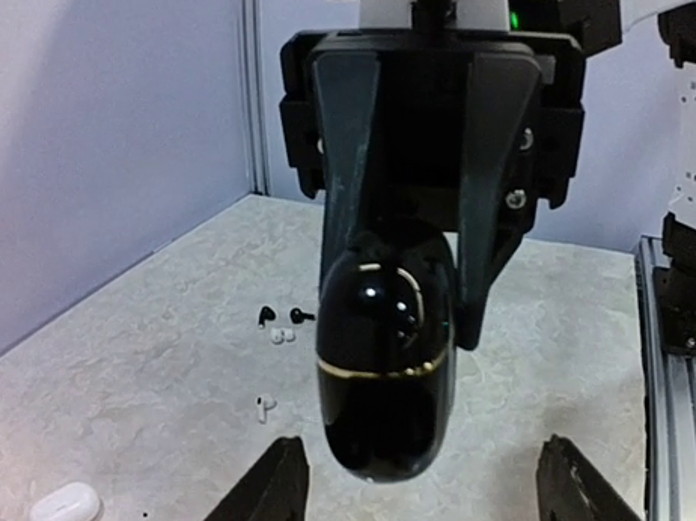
Do we move right or left to line up with the white case located at 64,509? Answer: left
I'm aiming for the white earbud located at 264,407: left or right from here? Answer: left
Along the approach direction, how far must the gripper still advance to reach the white earbud located at 264,407 (centimetres)? Answer: 26.3 cm
How far is the black charging case located at 383,374 from the end effector fingertips (centimetres)? Answer: 3.4 cm
From the hand camera, give the white case located at 64,509's vertical offset from the gripper centerline. In centimetres, please. Answer: down: 25.3 cm
What is the remaining forward travel for the fingers to reach the white case located at 64,509 (centimetres)? Answer: 9.3 cm
